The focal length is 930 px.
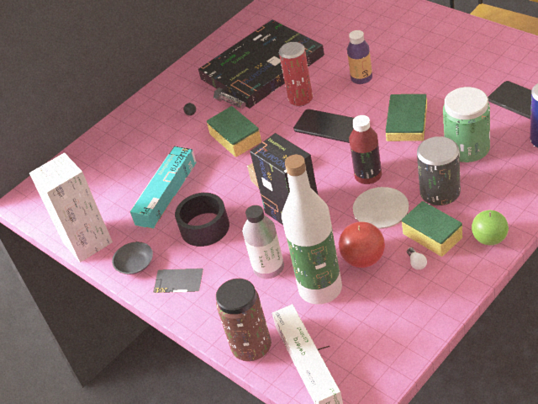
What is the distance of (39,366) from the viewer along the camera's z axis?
243.5 cm

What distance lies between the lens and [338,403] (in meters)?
1.43

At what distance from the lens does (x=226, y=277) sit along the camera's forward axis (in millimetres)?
1670

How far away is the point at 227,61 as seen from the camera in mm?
2071

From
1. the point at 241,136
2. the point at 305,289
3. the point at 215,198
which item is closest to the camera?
the point at 305,289

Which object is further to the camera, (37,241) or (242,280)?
(37,241)

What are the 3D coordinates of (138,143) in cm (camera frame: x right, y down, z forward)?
(-27.6, -12.3, 197.2)

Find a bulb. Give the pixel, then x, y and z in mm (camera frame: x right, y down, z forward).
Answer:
[416, 259], at (252, 98, 1591)

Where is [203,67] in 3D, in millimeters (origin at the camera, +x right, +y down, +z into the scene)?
(-144, -297, 2068)

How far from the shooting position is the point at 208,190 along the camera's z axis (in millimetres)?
1835

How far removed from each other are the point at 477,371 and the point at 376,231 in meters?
0.76

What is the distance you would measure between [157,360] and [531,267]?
0.99 metres

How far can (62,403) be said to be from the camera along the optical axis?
234.1 cm

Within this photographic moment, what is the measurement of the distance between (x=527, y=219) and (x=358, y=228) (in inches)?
12.09

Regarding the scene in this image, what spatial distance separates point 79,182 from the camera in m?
1.66

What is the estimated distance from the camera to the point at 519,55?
6.436ft

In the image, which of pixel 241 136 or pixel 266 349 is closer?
pixel 266 349

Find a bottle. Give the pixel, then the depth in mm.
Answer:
(310, 237), 1473 mm

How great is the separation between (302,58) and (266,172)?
339mm
